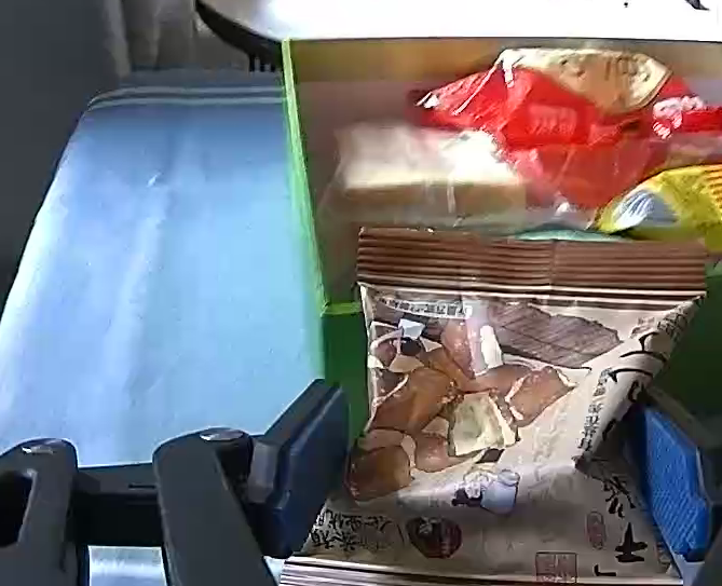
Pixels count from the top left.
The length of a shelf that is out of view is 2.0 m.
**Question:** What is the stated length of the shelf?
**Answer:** 2.0 m

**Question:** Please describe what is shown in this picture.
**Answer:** A gripper with blue pads is positioned around a brown and beige snack packet, with a green-edged box containing other packaged items behind it and a light blue surface to the left.

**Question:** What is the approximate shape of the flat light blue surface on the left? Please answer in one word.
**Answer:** Rectangular

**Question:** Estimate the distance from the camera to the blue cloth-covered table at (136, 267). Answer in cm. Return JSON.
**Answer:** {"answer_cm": 34.0}

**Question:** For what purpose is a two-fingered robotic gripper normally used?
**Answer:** It is normally used for grasping and holding objects.

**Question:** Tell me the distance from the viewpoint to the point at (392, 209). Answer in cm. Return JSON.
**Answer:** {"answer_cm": 29.0}

